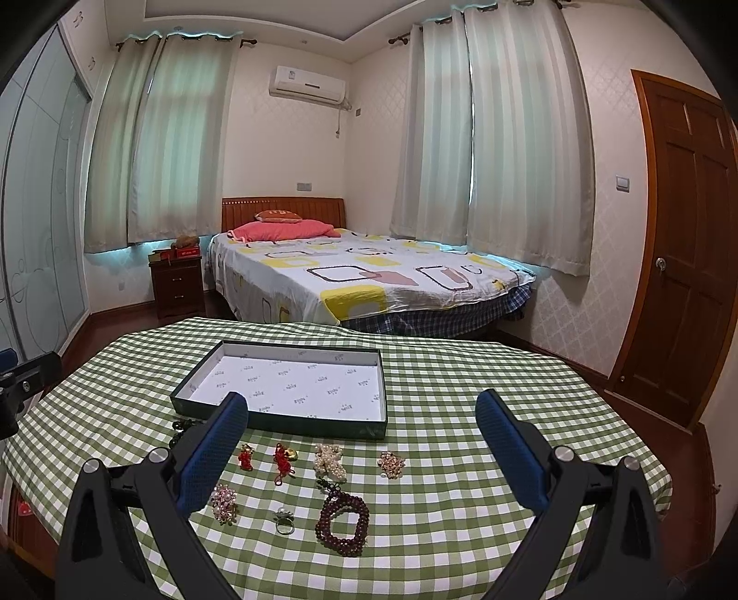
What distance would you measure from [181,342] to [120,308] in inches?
87.39

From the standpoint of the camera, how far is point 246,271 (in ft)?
4.265

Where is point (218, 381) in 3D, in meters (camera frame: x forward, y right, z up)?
(0.459, -0.255, -0.117)

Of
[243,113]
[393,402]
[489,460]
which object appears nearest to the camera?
[489,460]

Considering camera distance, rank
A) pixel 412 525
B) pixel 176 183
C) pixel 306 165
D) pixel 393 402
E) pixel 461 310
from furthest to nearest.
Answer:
pixel 306 165 → pixel 176 183 → pixel 461 310 → pixel 393 402 → pixel 412 525

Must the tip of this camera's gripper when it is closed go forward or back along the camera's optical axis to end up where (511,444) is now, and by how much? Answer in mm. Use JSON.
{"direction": "back", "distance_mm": 49}

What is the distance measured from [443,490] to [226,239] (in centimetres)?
233.0

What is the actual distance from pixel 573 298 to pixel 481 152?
44.30 inches

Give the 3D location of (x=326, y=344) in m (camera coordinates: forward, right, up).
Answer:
(0.616, -0.072, -0.060)

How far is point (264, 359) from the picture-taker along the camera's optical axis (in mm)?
545

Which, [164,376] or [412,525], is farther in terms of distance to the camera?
[164,376]

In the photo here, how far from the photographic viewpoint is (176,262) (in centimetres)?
188.4

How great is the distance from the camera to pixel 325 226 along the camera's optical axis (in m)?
2.460

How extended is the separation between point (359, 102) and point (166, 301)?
2817mm

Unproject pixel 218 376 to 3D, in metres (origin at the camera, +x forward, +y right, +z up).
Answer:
(0.474, -0.262, -0.112)

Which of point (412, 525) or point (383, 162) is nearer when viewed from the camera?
point (412, 525)

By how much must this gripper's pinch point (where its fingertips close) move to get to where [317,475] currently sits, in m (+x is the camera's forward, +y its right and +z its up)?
(0.171, -0.052, -0.153)

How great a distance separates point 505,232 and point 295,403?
5.486ft

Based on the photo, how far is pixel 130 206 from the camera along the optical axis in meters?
1.648

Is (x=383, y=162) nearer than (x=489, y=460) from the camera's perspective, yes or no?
No

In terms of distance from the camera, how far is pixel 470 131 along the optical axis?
161.1 centimetres

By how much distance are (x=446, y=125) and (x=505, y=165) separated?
0.604 meters

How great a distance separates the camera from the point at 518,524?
0.215 m

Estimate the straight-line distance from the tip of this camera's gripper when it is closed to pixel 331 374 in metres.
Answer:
0.394

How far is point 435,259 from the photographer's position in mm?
1521

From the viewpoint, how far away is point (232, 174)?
7.373ft

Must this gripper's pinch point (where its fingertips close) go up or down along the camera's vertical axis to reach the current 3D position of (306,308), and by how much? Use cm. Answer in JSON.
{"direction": "up", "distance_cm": 6.2}
